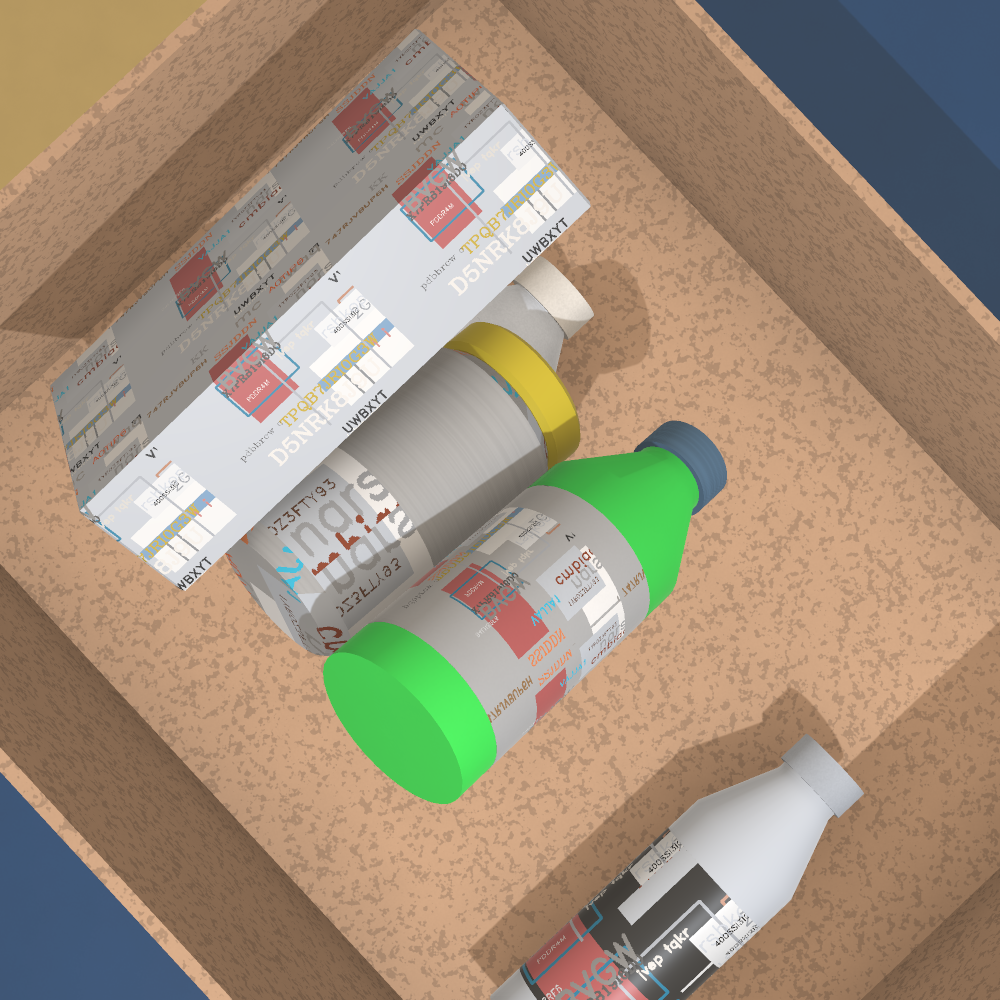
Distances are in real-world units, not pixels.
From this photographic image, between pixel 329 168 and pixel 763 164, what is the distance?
13.9cm

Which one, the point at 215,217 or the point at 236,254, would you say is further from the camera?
the point at 215,217

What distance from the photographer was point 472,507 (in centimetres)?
54.6

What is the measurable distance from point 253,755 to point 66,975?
0.364 feet

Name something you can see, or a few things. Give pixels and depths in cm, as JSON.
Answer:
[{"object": "jar", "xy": [408, 487], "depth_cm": 53.4}, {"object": "box", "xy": [306, 309], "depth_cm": 49.3}]

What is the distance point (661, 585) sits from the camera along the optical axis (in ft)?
1.774

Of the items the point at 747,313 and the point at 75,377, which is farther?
the point at 747,313

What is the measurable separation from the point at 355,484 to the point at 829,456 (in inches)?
8.65

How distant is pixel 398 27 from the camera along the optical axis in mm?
653

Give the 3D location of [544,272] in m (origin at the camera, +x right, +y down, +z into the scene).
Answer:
(0.016, -0.083, 0.626)

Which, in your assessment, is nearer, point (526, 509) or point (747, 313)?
point (526, 509)

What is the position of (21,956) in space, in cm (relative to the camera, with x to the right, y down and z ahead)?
(-18.4, 17.6, 66.3)

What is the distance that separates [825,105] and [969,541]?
0.587 ft

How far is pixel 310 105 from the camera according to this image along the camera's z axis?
2.127 ft

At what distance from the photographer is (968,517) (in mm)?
666

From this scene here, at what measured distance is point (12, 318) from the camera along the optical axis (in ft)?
1.926

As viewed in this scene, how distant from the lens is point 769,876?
614 millimetres

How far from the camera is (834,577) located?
2.183 feet
